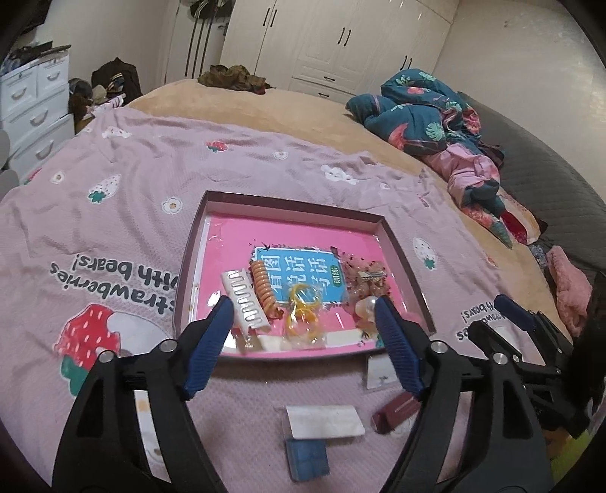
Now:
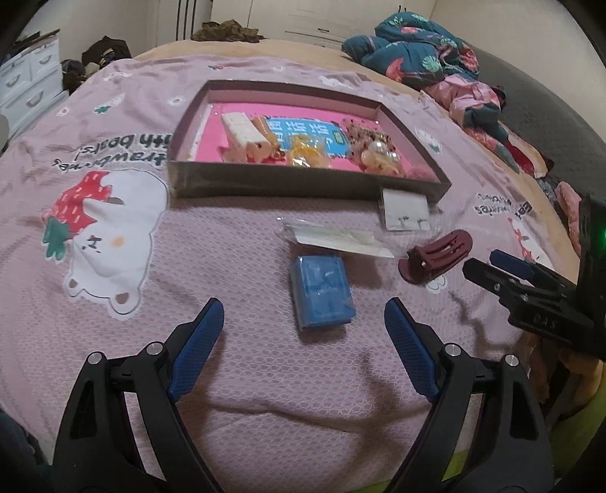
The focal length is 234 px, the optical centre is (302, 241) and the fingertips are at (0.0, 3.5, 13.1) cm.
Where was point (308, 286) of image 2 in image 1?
[299, 460]
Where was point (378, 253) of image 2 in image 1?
[352, 433]
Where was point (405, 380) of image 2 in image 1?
out of view
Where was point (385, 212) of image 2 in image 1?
[367, 376]
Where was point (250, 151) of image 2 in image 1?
[251, 332]
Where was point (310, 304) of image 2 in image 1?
[300, 471]
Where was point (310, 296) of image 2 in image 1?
[300, 466]
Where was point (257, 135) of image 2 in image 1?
[256, 313]
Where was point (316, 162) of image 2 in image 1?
[312, 327]
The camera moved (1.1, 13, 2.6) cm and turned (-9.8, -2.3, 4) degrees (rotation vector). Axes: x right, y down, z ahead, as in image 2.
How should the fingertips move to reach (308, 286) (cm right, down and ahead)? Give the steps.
Match in image 1: (299, 460)
Lens distortion: too large to triangulate
Depth ≈ 12.9 cm
Right of the camera = (x − centre x) × depth ÷ focal length = (308 − 302) × 12.9 ÷ 234 = 0.3 cm
Down from the camera = (y − centre y) × depth ÷ focal length = (286 − 241) × 12.9 ÷ 234 = 2.5 cm
From the fingertips = (right, down, depth) − fingertips = (0.3, 2.5, 12.9) − (0.0, 3.5, 13.1) = (0.3, -1.0, -0.2) cm
If I closed now, would that point be between the fingertips? yes
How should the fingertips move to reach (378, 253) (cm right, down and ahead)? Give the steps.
Match in image 1: (352, 433)
Lens distortion: too large to triangulate
Depth ≈ 15.0 cm
Right of the camera ≈ 5.1 cm
Down from the camera ≈ 0.8 cm
From the fingertips = (right, down, depth) − fingertips = (5.1, 0.8, 15.0) − (0.0, 3.5, 13.1) = (5.1, -2.7, 1.9) cm
If I closed now, would that point be between the fingertips? no
